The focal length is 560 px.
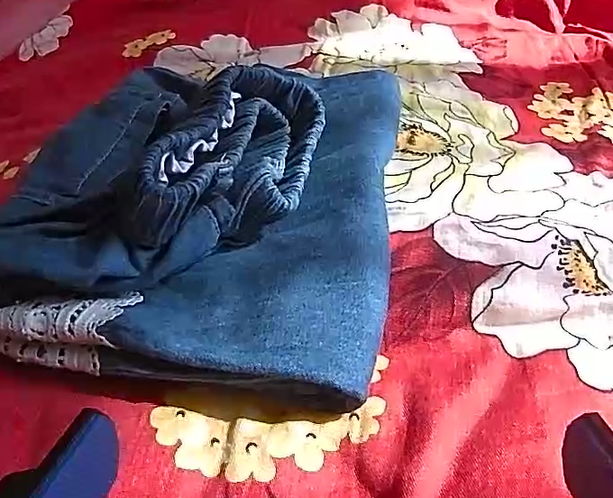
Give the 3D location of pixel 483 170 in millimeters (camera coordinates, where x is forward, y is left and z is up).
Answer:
(285, -95, 43)

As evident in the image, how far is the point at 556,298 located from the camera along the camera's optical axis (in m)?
0.21

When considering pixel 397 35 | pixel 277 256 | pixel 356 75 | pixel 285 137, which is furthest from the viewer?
pixel 397 35

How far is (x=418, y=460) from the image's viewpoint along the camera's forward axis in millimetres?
168

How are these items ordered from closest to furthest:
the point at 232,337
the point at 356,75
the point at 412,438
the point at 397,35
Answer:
the point at 412,438, the point at 232,337, the point at 356,75, the point at 397,35

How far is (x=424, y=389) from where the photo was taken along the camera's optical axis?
0.625 feet

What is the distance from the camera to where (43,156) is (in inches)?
10.31

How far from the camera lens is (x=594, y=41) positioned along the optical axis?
1.345 ft

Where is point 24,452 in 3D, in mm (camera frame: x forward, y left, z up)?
(190, 114, -80)

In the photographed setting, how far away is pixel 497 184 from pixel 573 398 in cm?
13.1

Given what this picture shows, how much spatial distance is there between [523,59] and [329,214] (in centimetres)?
28.3

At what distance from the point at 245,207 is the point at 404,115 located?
0.530 ft

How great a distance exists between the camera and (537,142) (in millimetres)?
315

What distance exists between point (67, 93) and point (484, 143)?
1.137 ft

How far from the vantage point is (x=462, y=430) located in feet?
0.57

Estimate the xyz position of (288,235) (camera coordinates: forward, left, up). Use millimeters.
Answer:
(236, 8, 6)

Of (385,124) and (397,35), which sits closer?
(385,124)

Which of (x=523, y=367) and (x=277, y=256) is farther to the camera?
(x=277, y=256)

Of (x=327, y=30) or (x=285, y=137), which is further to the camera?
(x=327, y=30)

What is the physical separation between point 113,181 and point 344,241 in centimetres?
10.6

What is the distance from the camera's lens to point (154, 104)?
0.28 meters

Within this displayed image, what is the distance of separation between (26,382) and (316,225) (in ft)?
0.47

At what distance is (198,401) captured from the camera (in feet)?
0.66
